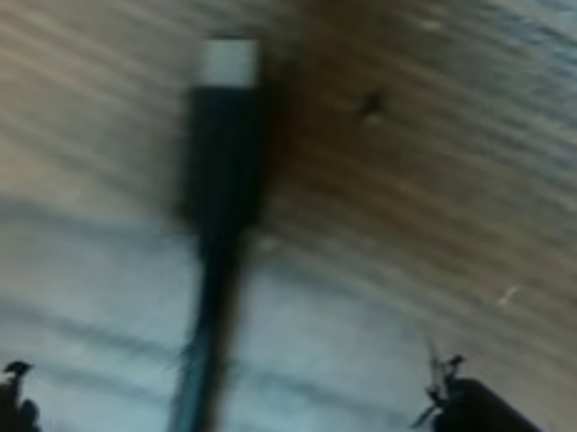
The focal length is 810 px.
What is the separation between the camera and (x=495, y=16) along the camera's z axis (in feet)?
0.37

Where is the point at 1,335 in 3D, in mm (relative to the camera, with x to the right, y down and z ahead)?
(-49, 20, 137)

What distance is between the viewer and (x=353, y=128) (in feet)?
0.39

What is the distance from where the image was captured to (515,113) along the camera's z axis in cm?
11.5

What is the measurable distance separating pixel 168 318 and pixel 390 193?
0.134 feet

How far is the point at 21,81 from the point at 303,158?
46 mm

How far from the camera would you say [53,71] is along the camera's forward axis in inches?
4.83

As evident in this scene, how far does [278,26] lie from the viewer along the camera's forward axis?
116 mm

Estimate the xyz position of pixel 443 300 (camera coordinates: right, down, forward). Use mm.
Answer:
(23, 12, 124)

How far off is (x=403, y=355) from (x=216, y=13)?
0.06 meters

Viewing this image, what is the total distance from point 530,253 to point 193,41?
0.06 metres

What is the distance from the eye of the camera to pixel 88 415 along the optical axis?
0.14 meters

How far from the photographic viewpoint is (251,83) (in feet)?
0.39

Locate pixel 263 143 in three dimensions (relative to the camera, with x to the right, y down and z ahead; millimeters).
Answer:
(-4, -11, 121)

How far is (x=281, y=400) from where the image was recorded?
0.13m

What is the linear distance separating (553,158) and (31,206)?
80 millimetres

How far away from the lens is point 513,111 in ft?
0.38

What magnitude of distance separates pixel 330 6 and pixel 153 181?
0.04m
